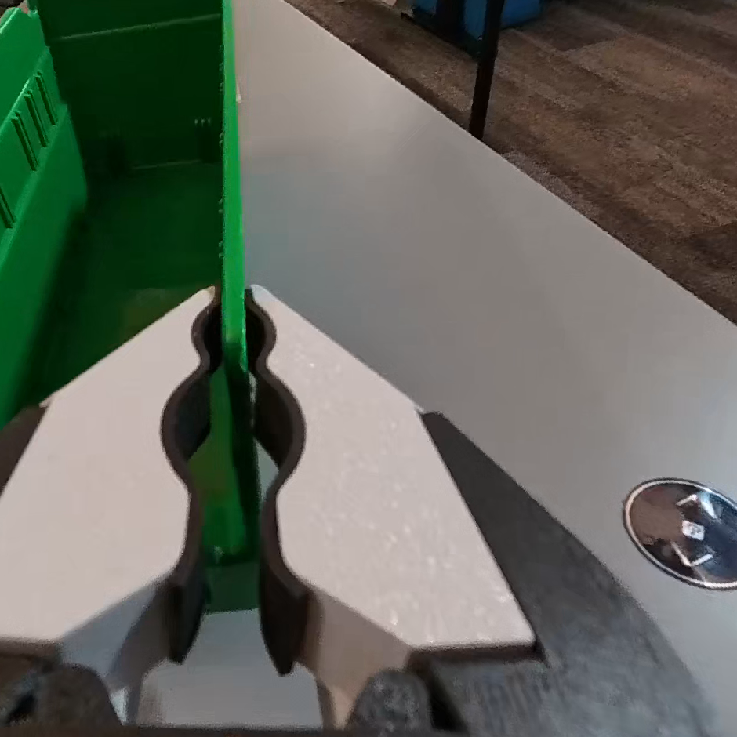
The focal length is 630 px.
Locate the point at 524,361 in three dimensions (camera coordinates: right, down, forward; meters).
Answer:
(0.054, -0.003, 0.252)

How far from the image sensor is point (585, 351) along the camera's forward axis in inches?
10.13

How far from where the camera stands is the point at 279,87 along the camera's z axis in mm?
432

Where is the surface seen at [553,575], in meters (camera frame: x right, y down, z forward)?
(0.019, 0.023, 0.078)

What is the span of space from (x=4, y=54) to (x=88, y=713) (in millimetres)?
282

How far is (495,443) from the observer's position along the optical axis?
0.226m

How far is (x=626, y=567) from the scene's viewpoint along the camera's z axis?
0.198 m

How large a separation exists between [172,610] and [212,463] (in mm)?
135

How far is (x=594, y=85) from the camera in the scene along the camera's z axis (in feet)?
6.933

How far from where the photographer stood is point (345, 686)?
0.247 ft

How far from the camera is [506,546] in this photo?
8.0cm

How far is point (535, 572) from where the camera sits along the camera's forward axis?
0.077m

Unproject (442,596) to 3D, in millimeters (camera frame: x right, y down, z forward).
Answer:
(7, 24, 73)

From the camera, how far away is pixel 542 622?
0.072 metres
